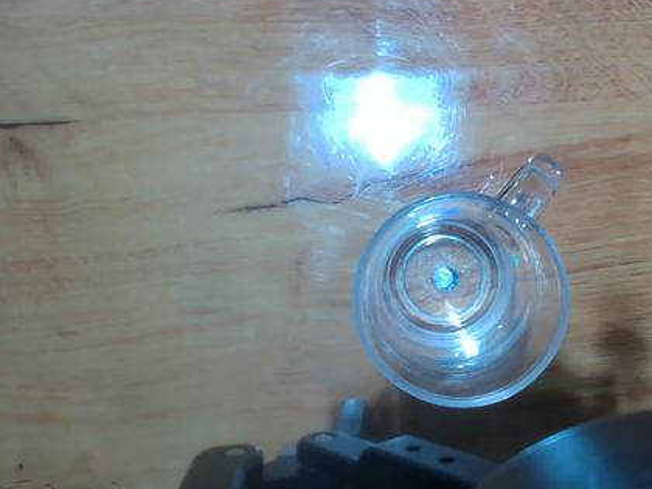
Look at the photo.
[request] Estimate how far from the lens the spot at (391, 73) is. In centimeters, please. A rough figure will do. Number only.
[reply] 42
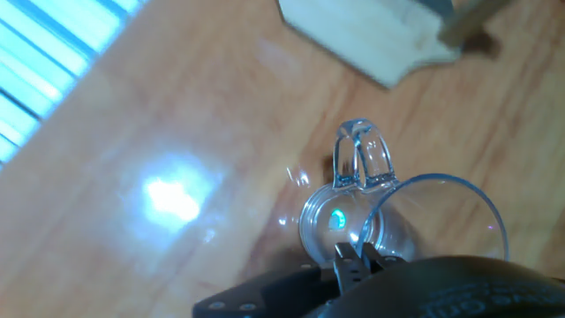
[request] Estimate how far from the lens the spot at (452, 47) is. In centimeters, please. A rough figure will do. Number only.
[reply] 39
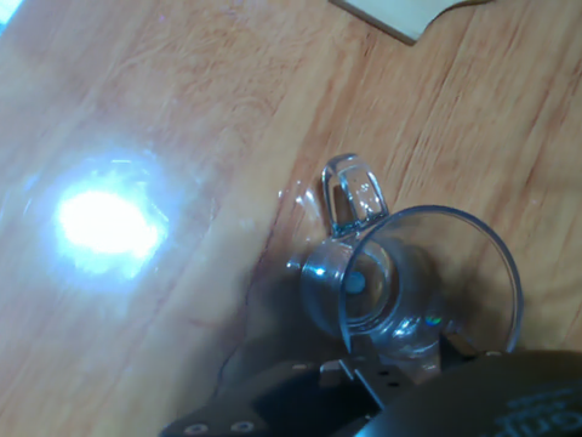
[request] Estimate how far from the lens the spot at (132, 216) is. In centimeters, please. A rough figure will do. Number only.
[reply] 35
